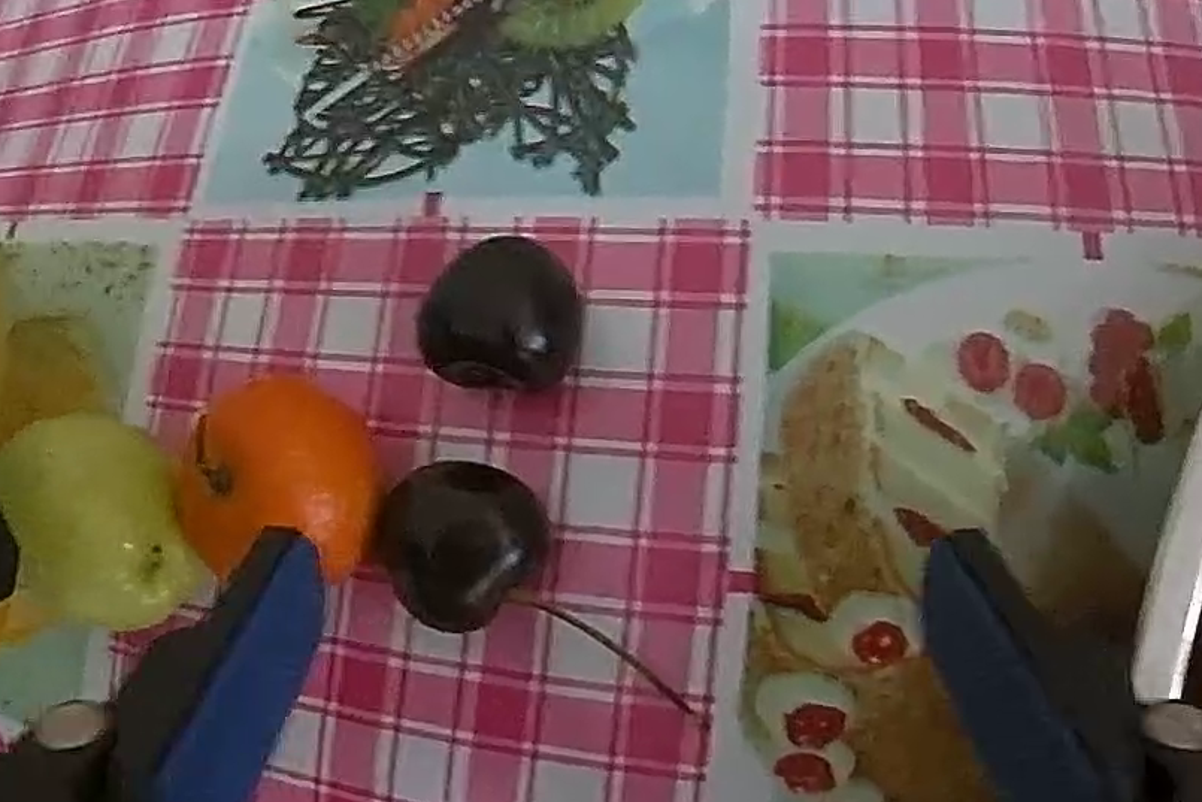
Would pulling the small dark fruit at [499, 312] toward the green fruit at [84, 487] mean dragging it to the right in the image? Answer: no
In a horizontally flipped copy of this photo, which side would the small dark fruit at [499, 312] be on compared with the green fruit at [84, 487], right or left? Answer: left
